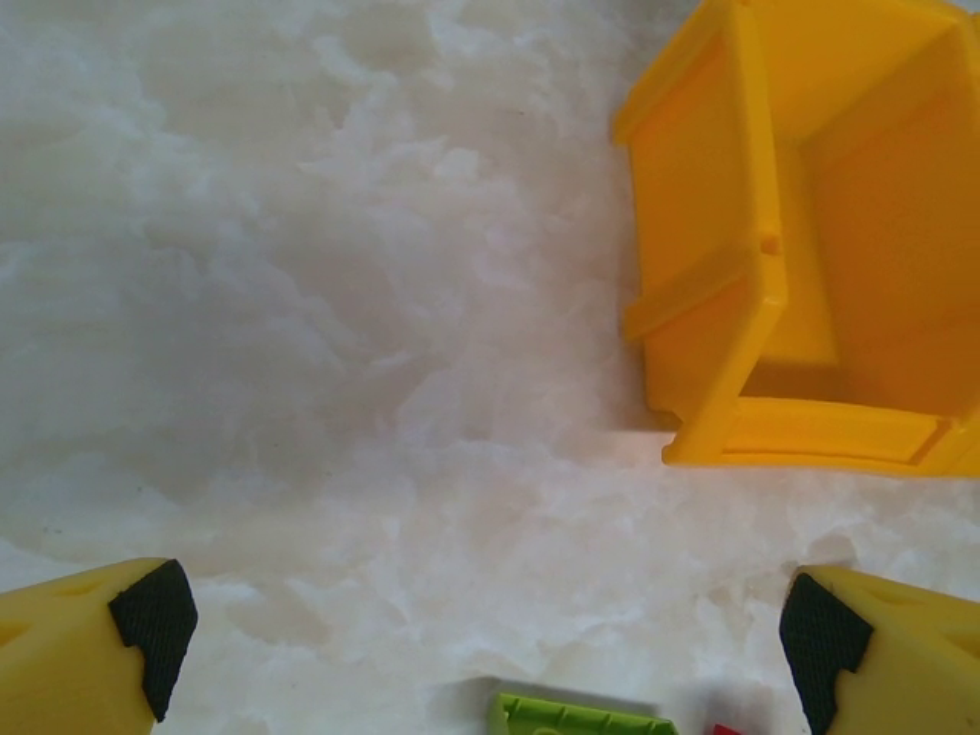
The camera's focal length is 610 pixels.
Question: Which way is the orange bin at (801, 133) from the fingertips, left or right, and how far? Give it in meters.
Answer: Looks like 0.151 m to the right.

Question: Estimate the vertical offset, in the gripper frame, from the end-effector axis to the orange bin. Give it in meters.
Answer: Moving 0.049 m up aligns it.

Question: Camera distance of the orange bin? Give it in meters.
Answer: Looks like 0.285 m.

